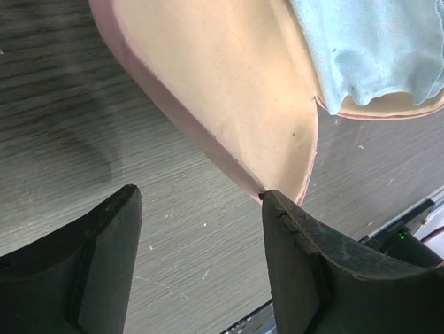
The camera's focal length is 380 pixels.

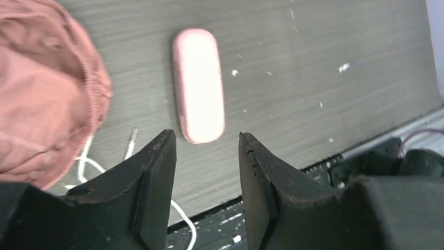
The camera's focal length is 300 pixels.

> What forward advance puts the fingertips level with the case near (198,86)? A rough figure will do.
about 192 mm
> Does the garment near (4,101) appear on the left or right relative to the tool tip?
left
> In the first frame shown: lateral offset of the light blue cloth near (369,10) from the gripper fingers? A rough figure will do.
right by 67 mm
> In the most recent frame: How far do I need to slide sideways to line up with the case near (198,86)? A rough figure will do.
left by 14 mm
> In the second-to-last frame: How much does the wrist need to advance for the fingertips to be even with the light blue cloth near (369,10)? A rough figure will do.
about 55 mm
